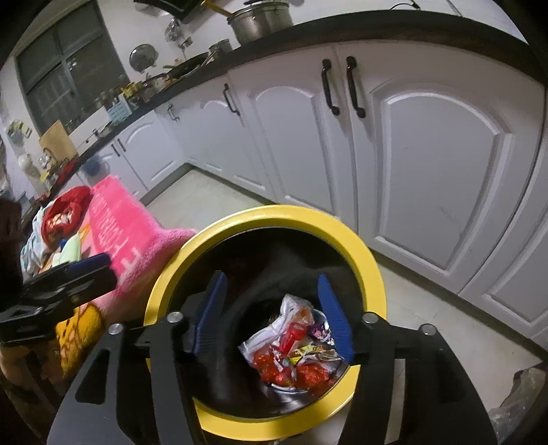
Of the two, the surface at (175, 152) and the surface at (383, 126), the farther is the surface at (175, 152).
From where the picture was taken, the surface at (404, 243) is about 49.8 centimetres away.
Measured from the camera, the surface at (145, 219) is 29.3 centimetres away.
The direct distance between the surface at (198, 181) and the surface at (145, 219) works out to 139.4 centimetres.
